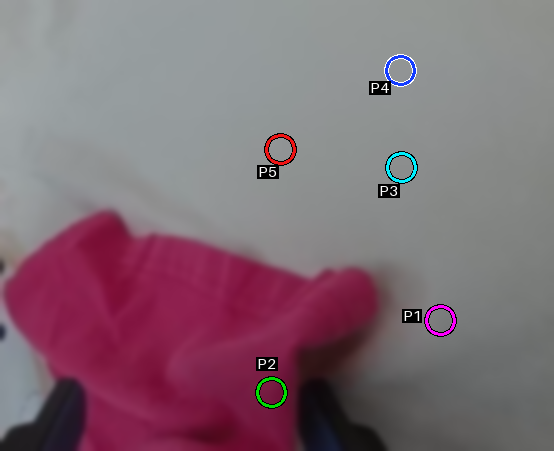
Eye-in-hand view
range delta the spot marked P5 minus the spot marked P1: 4cm.
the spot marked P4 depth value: 12cm.
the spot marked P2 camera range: 10cm.
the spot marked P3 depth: 11cm.
